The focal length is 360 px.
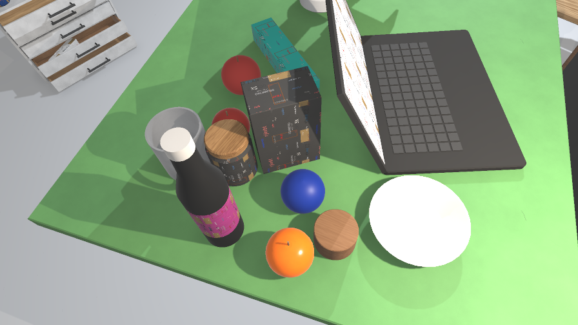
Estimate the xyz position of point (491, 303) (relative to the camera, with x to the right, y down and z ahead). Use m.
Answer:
(0.265, 0.184, 0.469)

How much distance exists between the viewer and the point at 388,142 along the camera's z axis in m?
0.599

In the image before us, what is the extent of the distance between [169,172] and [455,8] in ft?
2.292

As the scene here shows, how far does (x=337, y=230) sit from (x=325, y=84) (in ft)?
1.044

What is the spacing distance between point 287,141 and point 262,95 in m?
0.086

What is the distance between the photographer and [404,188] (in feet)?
1.805

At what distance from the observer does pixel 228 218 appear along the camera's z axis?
469 millimetres

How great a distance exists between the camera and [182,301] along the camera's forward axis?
134.7 centimetres

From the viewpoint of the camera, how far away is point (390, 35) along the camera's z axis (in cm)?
74.1

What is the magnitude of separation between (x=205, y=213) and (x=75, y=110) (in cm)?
183.0

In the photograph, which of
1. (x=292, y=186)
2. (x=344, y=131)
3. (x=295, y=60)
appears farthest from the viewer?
(x=295, y=60)

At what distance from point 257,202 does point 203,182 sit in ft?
0.591

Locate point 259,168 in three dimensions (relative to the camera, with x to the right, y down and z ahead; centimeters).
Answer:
(-5.0, 1.0, 60.0)

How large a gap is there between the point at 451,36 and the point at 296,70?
0.411 metres

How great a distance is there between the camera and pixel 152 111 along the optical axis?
0.682 meters

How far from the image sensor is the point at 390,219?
0.534 meters

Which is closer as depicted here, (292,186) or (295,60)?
(292,186)

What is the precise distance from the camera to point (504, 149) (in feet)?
1.899

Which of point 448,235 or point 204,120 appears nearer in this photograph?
point 448,235

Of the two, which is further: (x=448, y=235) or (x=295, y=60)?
(x=295, y=60)

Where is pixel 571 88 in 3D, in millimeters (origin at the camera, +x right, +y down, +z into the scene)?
(695, -184, 883)

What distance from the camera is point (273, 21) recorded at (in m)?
0.742

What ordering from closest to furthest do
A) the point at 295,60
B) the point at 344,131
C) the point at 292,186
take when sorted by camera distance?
the point at 292,186
the point at 344,131
the point at 295,60
